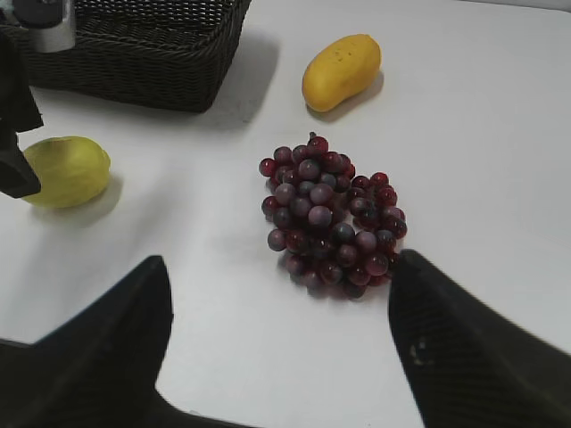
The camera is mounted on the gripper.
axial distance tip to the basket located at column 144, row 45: 30.9 centimeters
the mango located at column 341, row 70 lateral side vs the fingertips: right
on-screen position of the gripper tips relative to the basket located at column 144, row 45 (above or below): below
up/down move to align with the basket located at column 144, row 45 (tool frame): 3.5 centimeters up
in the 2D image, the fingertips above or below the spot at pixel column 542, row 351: above
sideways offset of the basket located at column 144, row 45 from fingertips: 11.6 centimeters to the left
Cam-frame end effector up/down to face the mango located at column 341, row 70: up
